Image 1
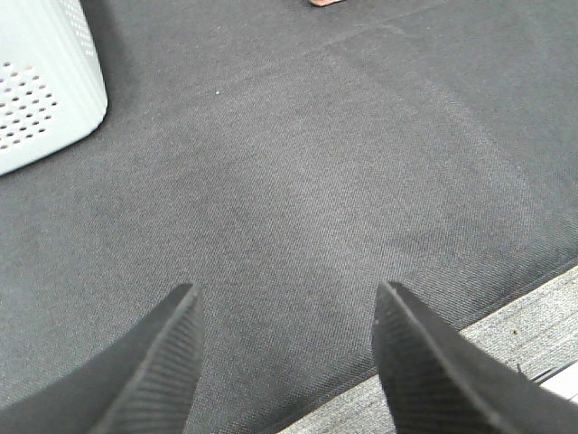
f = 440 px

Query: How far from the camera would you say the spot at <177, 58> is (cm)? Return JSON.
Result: {"estimate_cm": 45.4}
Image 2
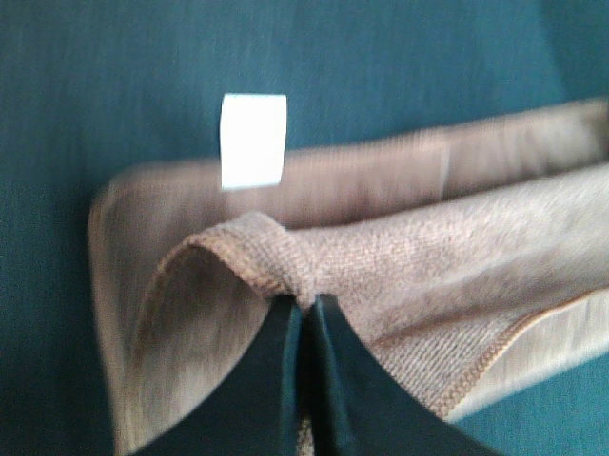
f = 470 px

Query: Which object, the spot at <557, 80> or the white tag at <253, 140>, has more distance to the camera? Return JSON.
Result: {"estimate": "spot at <557, 80>"}
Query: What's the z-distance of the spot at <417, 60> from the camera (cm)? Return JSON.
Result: {"estimate_cm": 25.8}
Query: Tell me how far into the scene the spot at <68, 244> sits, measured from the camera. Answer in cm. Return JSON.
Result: {"estimate_cm": 17.2}
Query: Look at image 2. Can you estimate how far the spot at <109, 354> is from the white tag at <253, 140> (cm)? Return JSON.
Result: {"estimate_cm": 10.3}
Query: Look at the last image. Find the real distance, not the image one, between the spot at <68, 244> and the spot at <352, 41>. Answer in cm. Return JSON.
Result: {"estimate_cm": 16.5}
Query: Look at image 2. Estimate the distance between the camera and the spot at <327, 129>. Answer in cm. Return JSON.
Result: {"estimate_cm": 22.7}
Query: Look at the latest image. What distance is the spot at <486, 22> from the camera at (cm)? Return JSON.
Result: {"estimate_cm": 28.9}
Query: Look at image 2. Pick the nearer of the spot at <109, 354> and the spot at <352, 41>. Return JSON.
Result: {"estimate": "spot at <109, 354>"}
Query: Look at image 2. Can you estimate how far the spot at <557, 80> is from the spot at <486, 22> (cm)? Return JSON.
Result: {"estimate_cm": 6.2}
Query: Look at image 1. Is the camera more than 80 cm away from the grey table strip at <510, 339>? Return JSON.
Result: {"estimate": false}
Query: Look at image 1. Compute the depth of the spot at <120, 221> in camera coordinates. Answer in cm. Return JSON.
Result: {"estimate_cm": 37.1}
